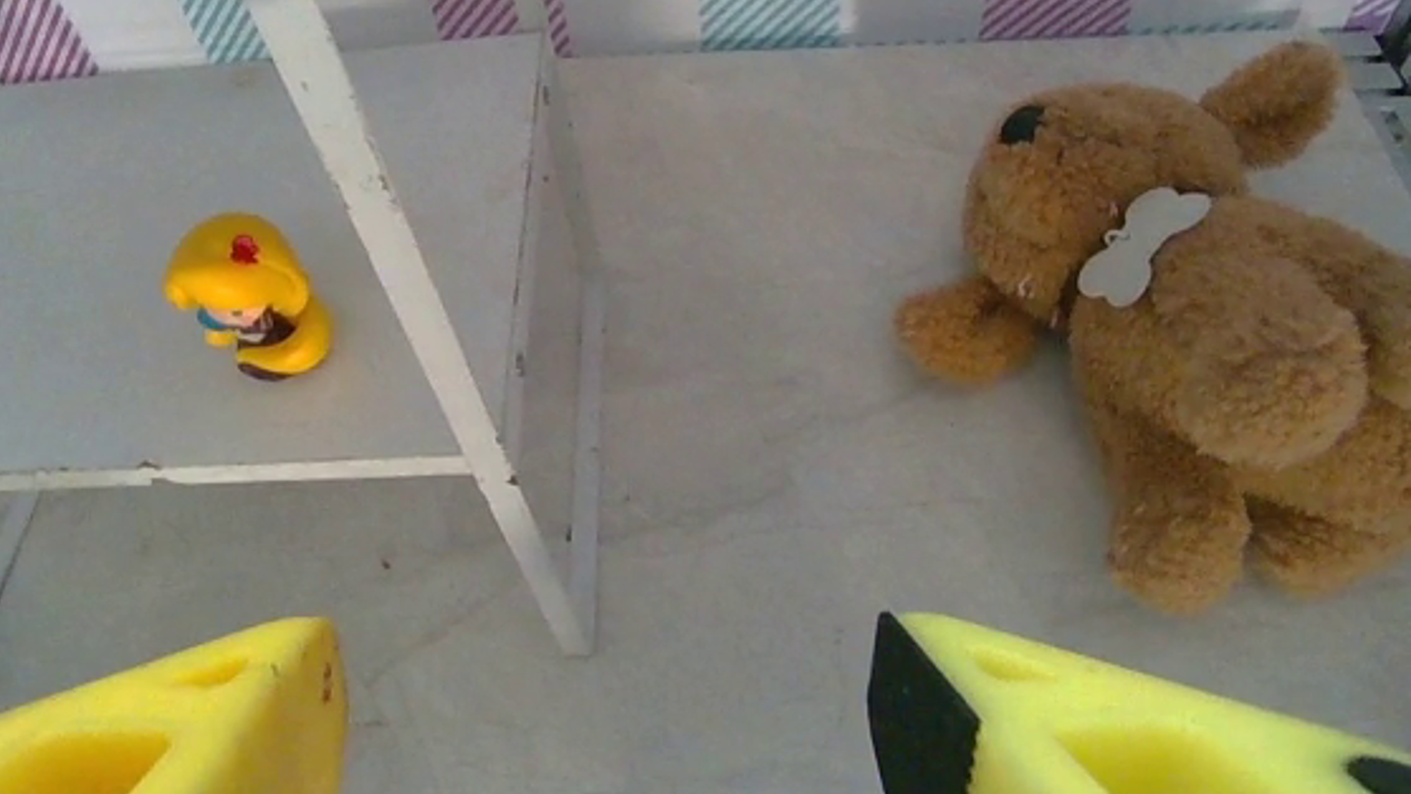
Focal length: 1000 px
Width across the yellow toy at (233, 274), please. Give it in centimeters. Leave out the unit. 5.5
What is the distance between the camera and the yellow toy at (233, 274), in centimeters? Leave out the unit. 27.8
